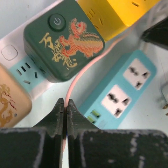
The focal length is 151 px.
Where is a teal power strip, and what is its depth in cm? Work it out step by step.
Location: (124, 91)
Endpoints: (104, 76), (135, 102)
Size in the image = √((135 - 104)² + (102 - 76)²) = 40 px
Physical size ≈ 5.5 cm
Depth = focal length × physical size / size in the image = 151 × 5.5 / 40 = 20.8 cm
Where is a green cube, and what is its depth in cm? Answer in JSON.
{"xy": [65, 38], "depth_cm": 12.5}
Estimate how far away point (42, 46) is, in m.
0.120
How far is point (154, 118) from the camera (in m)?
0.248
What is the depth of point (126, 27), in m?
0.145
